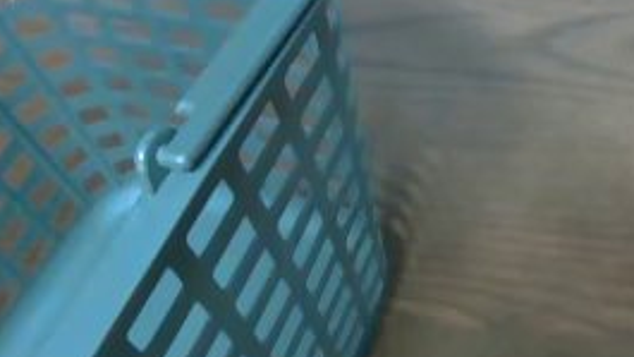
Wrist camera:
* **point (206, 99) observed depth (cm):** 24
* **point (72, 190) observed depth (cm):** 57
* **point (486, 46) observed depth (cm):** 62
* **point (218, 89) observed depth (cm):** 24
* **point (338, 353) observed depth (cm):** 41
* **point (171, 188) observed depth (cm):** 23
